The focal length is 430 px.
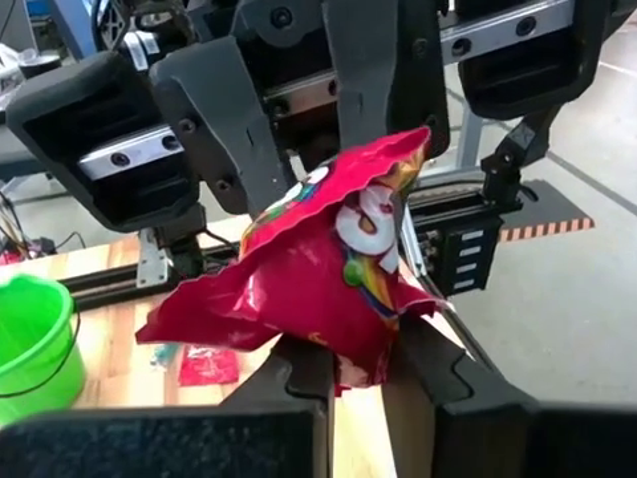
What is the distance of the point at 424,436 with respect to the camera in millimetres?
71

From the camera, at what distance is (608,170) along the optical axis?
2.55m

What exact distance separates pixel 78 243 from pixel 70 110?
2.41 meters

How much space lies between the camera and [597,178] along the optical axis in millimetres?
2495

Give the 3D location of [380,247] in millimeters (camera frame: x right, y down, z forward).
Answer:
(12, 2, 83)

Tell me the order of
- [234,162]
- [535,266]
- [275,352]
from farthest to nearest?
[535,266] > [234,162] > [275,352]

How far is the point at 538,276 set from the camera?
1874mm

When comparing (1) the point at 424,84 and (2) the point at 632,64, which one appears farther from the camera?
(2) the point at 632,64

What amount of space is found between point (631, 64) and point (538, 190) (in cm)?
269.9

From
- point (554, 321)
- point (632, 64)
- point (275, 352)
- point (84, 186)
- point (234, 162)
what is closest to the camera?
point (275, 352)

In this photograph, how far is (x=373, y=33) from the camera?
110 mm

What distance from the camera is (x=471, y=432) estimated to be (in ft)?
0.18

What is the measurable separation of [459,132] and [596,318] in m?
1.37

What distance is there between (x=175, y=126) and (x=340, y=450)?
17.72 inches

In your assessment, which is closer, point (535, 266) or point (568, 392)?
point (568, 392)

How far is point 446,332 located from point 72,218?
2467 millimetres

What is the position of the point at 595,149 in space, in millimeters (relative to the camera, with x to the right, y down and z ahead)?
(1793, -581, 2774)

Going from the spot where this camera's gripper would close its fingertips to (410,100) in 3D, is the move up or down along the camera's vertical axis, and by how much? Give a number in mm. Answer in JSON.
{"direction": "up", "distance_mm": 60}

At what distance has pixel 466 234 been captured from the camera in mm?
817

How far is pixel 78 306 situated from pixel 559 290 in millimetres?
1798

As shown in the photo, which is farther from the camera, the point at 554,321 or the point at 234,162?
the point at 554,321

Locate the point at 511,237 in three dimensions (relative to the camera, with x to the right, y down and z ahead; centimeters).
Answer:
(94.6, -1.0, 210.4)

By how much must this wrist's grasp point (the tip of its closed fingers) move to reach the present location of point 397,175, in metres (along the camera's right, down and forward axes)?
(0.007, -0.033, -0.021)

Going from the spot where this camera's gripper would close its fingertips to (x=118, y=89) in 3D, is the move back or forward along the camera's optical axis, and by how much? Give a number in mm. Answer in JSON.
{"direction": "forward", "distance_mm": 31}

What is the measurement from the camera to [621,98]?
3.39 meters

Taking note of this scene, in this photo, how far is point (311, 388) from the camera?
0.207 feet

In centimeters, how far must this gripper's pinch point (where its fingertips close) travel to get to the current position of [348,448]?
43.2
